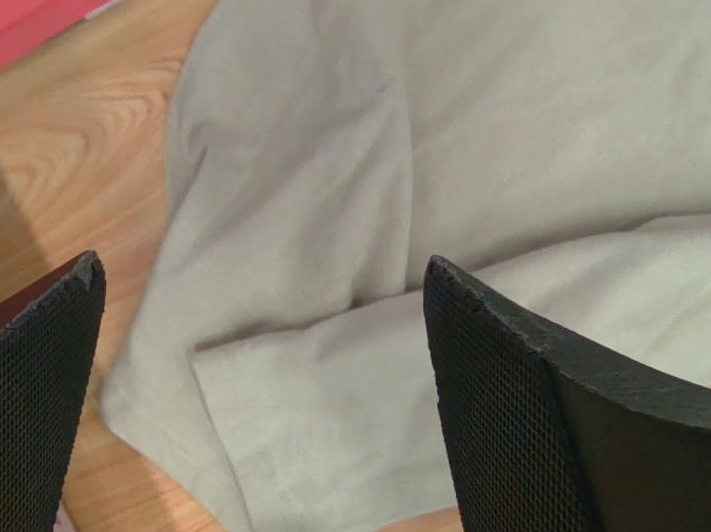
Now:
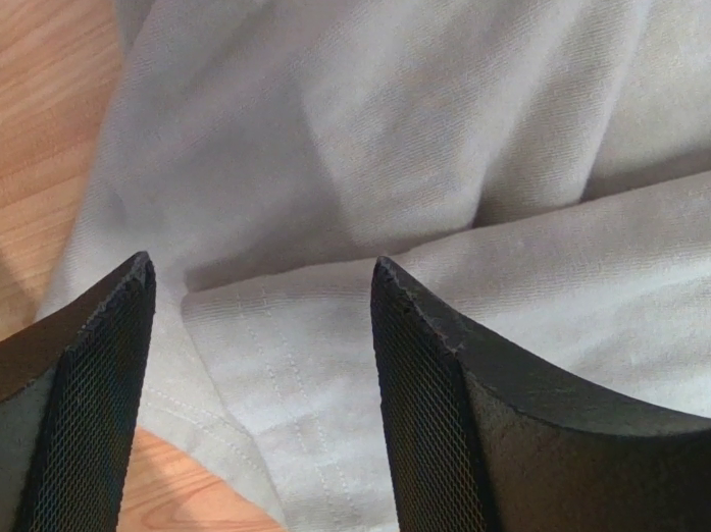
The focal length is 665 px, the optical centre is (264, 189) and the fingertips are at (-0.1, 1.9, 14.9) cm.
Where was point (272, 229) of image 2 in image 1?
[243, 315]
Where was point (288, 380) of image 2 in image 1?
[252, 414]
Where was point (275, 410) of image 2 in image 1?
[246, 440]
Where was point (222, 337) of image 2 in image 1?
[217, 385]
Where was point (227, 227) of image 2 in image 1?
[219, 314]
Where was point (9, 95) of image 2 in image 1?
[107, 245]
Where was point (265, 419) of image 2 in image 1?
[240, 448]
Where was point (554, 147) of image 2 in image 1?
[383, 264]
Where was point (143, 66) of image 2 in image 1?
[179, 229]
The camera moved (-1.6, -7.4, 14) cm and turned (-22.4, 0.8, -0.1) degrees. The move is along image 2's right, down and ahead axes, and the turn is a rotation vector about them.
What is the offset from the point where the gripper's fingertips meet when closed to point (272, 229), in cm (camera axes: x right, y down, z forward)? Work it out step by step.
Same point in image 1: (243, 315)
Lens distortion: small
Without the rotation = (243, 315) rotated by (22.4, -0.8, 0.1) degrees = (234, 52)
Parallax in y = 52 − 229 = -177 px
Pixels from centre = 52 − 189 = -137 px
Depth = (focal length × move down − pixels from centre × move ahead) / parallax = (665 × (-7.4) − (-137) × 14) / (-177) = (-4921 − (-1918)) / (-177) = -3003 / (-177) = 17.0 cm
Right of the camera = (x − centre x) × depth / focal length = (272 − 264) × 17.0 / 665 = 0.2 cm
Down from the camera = (y − centre y) × depth / focal length = (229 − 189) × 17.0 / 665 = 1.0 cm
Offset = (right, down, depth) − fingertips = (0.2, 1.0, 17.0) − (-0.1, 1.9, 14.9) = (0.3, -0.9, 2.1) cm
If I closed now, would that point be between the fingertips? no
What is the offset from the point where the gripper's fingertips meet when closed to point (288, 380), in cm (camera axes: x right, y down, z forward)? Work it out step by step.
Same point in image 1: (252, 414)
Lens distortion: small
Without the rotation = (252, 414) rotated by (22.4, -0.8, 0.1) degrees = (243, 146)
Parallax in y = 146 − 380 = -234 px
Pixels from centre = 146 − 189 = -43 px
Depth = (focal length × move down − pixels from centre × move ahead) / parallax = (665 × (-7.4) − (-43) × 14) / (-234) = (-4921 − (-602)) / (-234) = -4319 / (-234) = 18.5 cm
Right of the camera = (x − centre x) × depth / focal length = (288 − 264) × 18.5 / 665 = 0.7 cm
Down from the camera = (y − centre y) × depth / focal length = (380 − 189) × 18.5 / 665 = 5.3 cm
Offset = (right, down, depth) − fingertips = (0.7, 5.3, 18.5) − (-0.1, 1.9, 14.9) = (0.8, 3.4, 3.6) cm
If I closed now, would that point be between the fingertips? no
